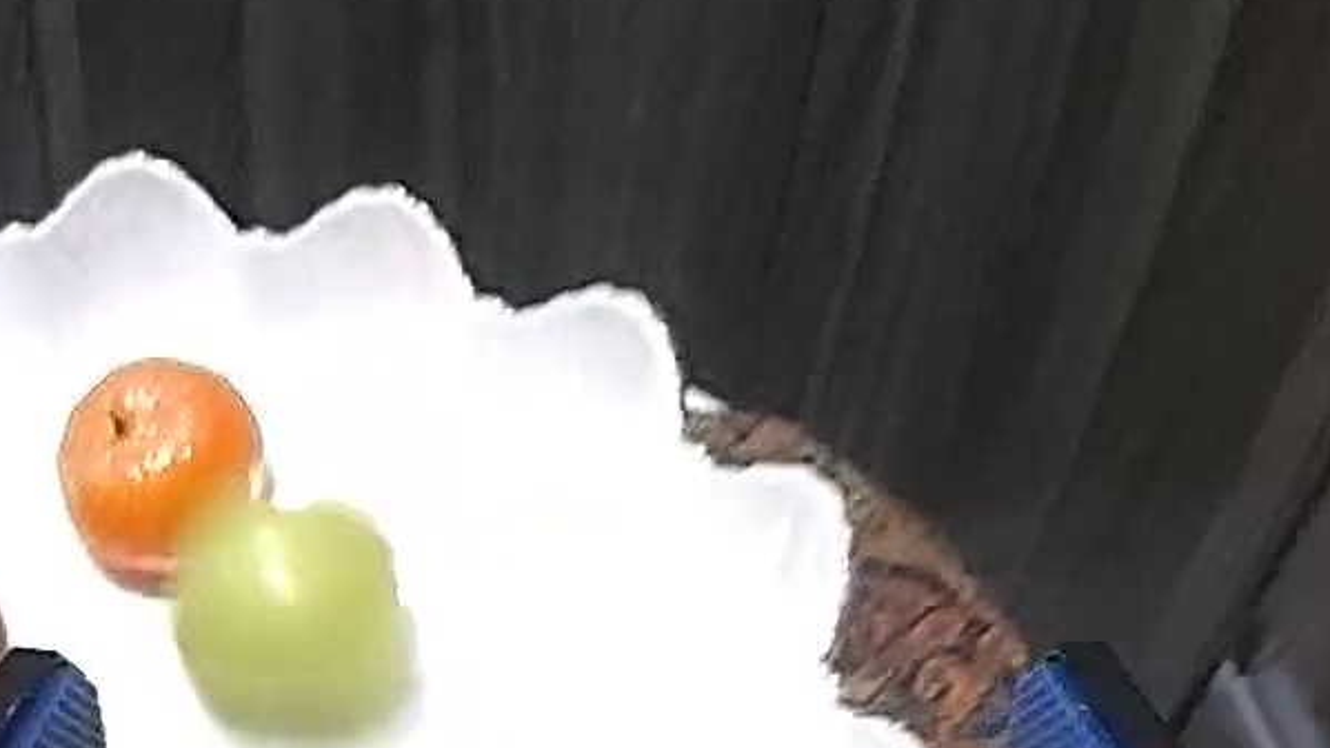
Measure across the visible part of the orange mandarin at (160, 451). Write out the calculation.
True span ≈ 4.8 cm
Edge pixels: (80, 543), (226, 378)
Span in pixels = √((226 - 80)² + (543 - 378)²) = 220 px
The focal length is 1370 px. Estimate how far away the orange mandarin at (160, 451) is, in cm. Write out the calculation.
Distance = focal length · true span / span in pixels = 1370 · 4.8 / 220 = 29.9 cm
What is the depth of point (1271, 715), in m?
0.368
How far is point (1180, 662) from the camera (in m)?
0.409
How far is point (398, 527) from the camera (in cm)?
29.5
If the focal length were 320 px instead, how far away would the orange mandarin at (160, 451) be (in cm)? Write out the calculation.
Distance = focal length · true span / span in pixels = 320 · 4.8 / 220 = 7.0 cm
